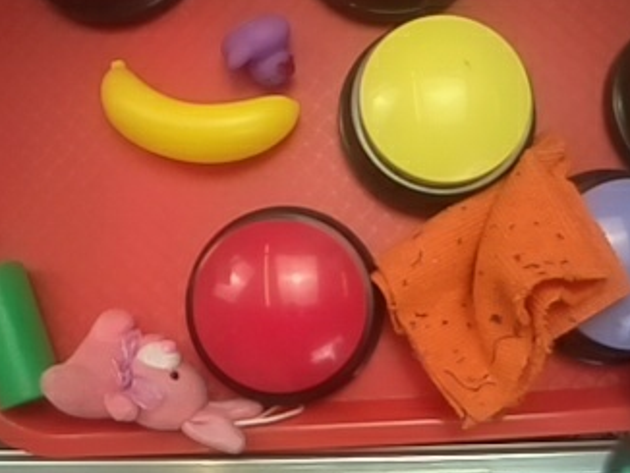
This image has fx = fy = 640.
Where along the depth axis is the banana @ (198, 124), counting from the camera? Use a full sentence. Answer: The distance between the camera and the banana @ (198, 124) comes out to 28.3 centimetres.
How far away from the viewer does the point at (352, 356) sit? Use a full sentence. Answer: The z-distance from the camera to the point at (352, 356) is 26.8 centimetres.
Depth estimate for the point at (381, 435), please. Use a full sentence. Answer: Seen from the camera, the point at (381, 435) lies at a depth of 27.1 centimetres.
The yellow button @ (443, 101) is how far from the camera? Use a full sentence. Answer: Looking through the camera, the yellow button @ (443, 101) is about 27.0 centimetres away.
